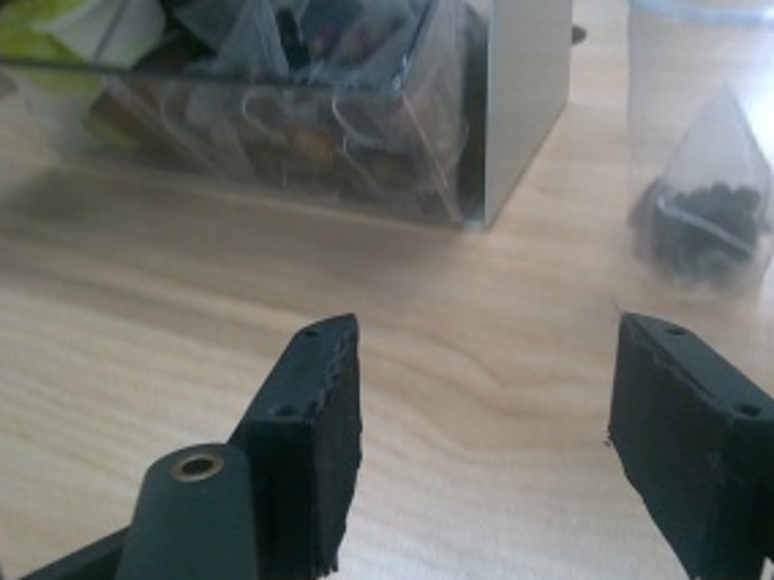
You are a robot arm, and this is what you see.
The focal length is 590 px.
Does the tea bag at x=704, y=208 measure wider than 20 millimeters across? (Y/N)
Y

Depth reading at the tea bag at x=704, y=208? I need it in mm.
~188 millimeters

